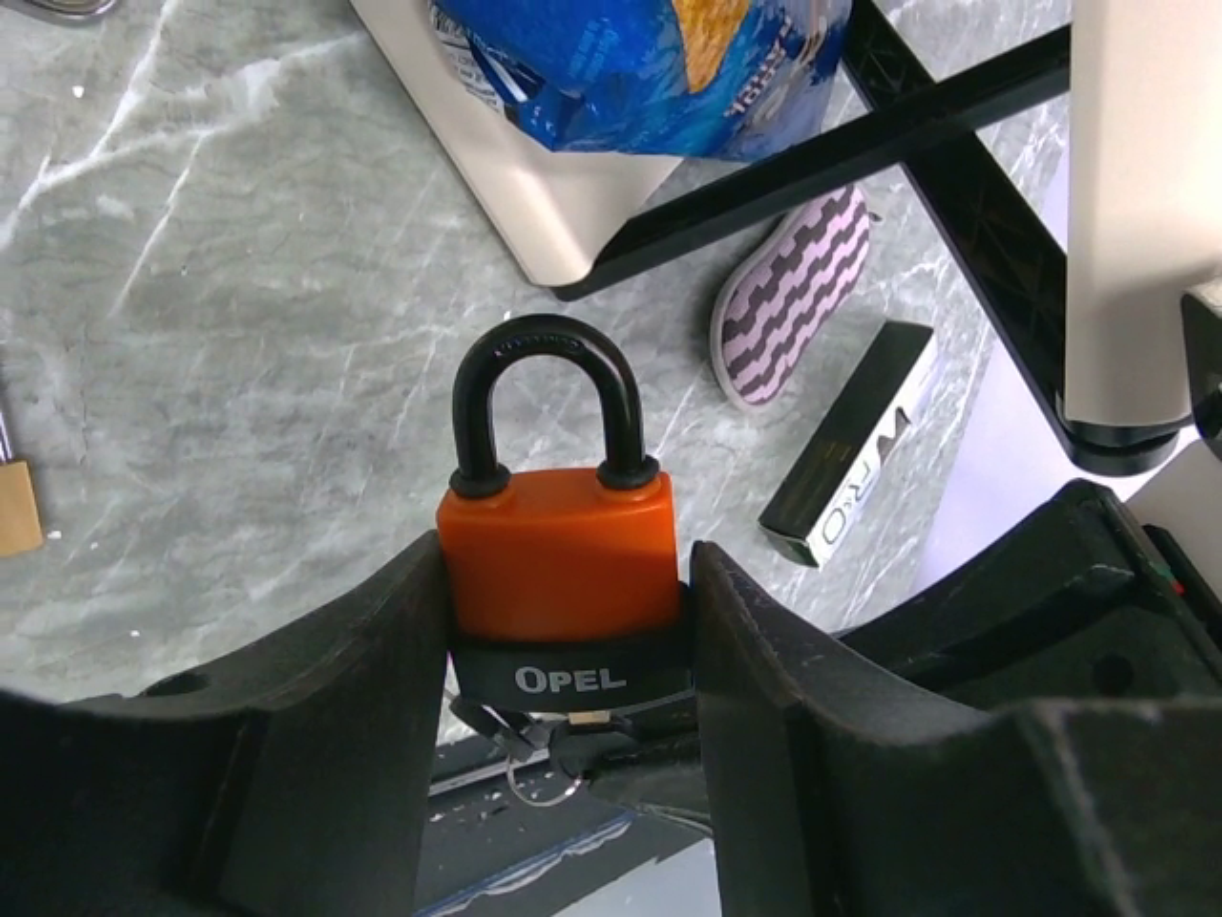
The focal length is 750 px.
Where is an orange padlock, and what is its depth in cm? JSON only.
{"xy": [562, 554], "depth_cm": 12.7}
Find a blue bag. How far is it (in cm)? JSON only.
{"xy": [680, 77], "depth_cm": 20.2}
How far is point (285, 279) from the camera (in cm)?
24.7
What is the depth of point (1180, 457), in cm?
15.6
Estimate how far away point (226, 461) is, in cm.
25.2
